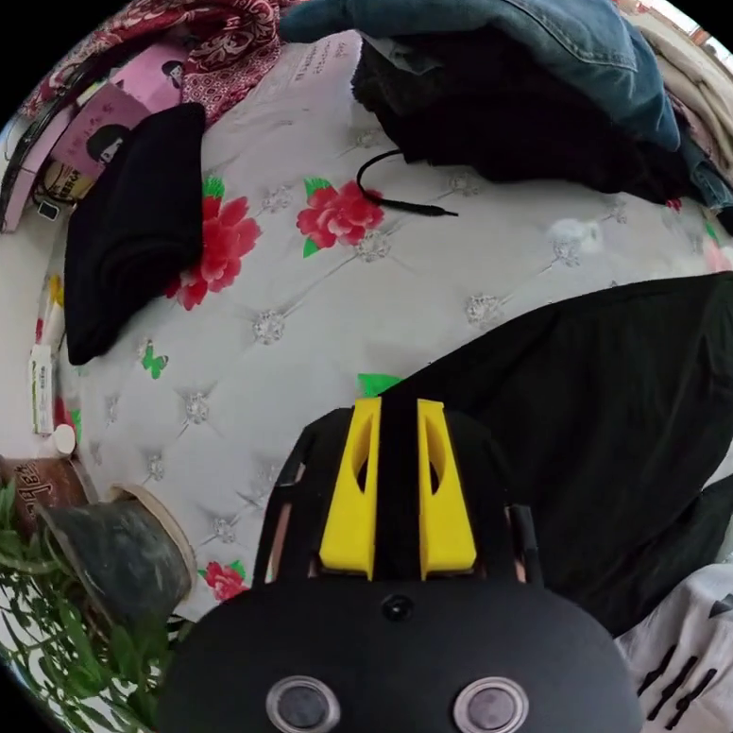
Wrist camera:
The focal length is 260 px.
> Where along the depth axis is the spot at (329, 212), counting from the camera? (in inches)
8.6 in
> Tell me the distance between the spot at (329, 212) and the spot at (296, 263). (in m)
0.054 m
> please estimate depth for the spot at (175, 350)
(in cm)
23.6 cm
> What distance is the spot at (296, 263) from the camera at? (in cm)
21.9 cm
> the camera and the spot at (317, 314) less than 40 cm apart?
Yes
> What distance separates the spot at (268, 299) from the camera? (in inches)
8.7 in
